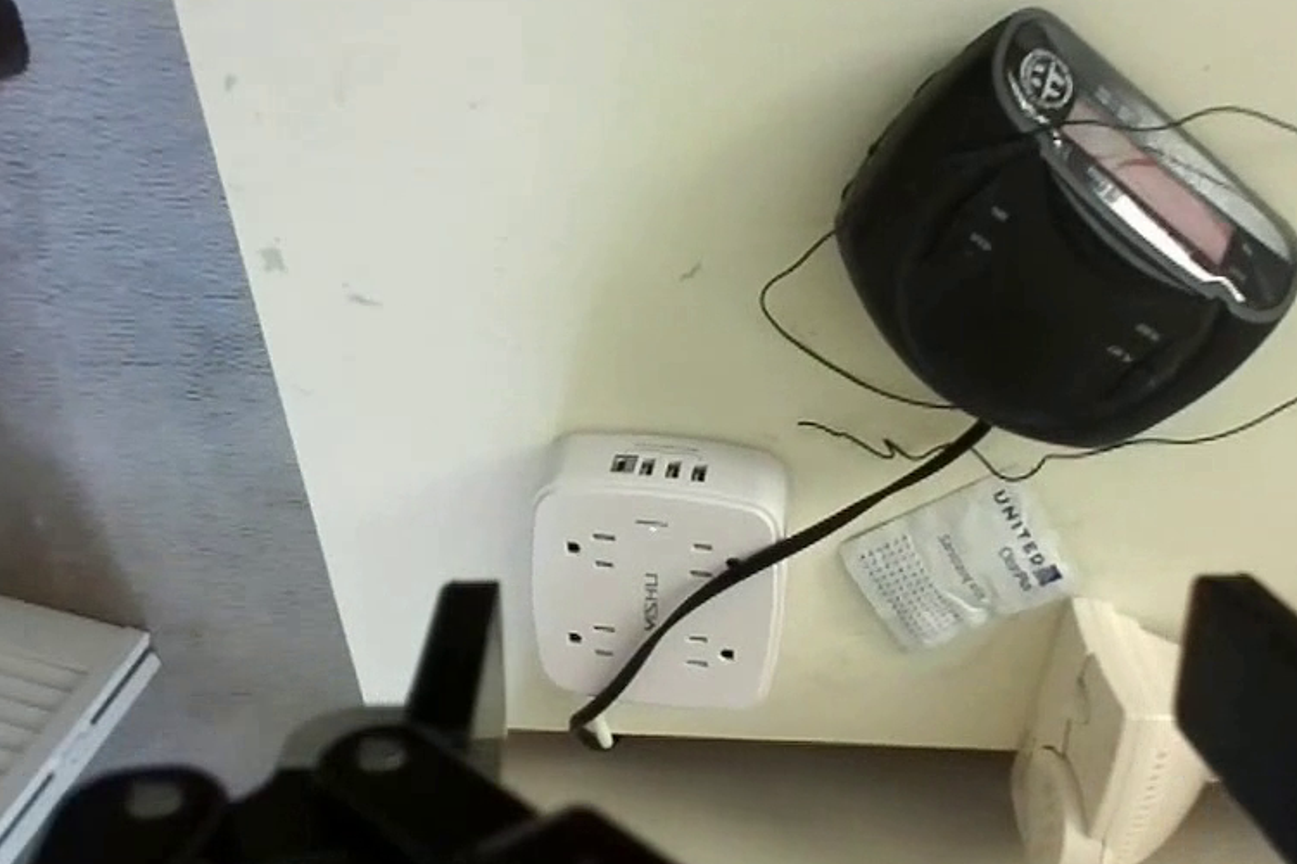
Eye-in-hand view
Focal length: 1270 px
- white outlet box position in the image: <613, 522>
- small packet (x, y): <964, 569>
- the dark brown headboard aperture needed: not visible
